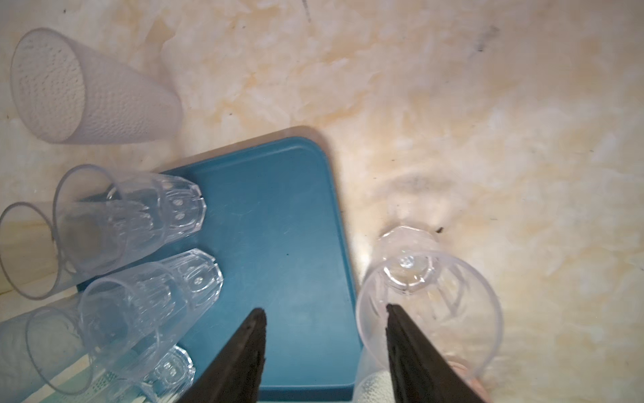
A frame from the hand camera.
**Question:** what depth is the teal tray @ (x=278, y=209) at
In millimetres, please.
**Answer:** 245 millimetres

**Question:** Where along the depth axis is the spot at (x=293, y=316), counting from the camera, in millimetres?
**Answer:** 257 millimetres

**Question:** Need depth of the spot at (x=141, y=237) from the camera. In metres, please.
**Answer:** 0.20 metres

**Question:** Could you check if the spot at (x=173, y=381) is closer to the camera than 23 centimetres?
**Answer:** no

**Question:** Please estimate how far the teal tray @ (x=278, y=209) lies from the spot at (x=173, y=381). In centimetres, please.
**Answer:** 25 centimetres

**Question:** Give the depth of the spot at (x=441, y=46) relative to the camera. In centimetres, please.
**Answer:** 20 centimetres

